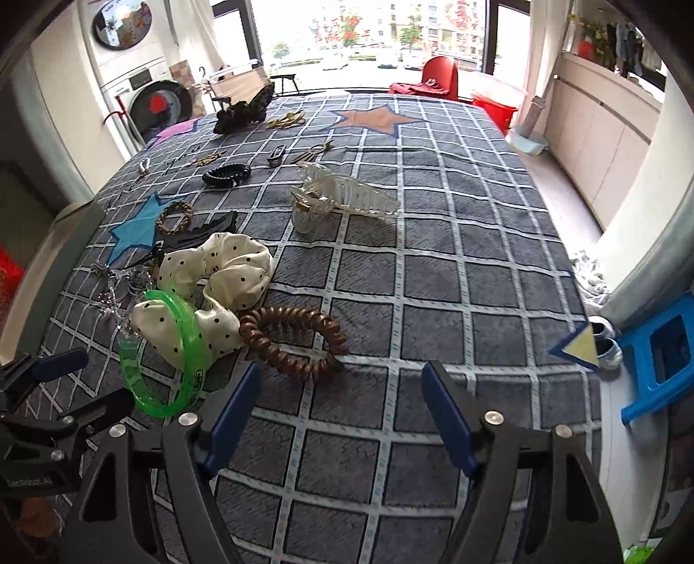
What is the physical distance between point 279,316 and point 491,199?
0.684 feet

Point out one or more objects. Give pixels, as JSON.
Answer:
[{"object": "brown spiral hair tie", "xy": [295, 342]}, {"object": "blue stool", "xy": [659, 356]}]

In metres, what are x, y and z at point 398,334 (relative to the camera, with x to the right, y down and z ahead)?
(0.033, 0.021, 0.147)

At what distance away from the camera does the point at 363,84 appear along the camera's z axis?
155.9 centimetres

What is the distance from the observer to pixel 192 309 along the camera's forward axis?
133mm

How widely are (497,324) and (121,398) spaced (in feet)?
0.75

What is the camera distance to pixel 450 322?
0.483ft

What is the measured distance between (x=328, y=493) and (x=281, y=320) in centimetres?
9.8

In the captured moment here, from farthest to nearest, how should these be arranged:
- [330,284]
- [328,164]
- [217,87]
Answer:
[217,87]
[328,164]
[330,284]

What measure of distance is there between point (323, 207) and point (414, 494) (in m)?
0.19

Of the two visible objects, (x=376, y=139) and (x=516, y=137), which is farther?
(x=516, y=137)

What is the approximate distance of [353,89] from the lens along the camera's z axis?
157.6 cm

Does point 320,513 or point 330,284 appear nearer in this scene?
point 320,513

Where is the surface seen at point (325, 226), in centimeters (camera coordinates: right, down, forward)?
(-1.1, -5.3, 19.7)

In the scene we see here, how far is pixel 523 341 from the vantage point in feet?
0.44

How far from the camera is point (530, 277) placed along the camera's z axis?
15.8cm

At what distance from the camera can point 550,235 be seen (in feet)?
0.59

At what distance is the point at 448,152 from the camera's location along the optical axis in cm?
25.2
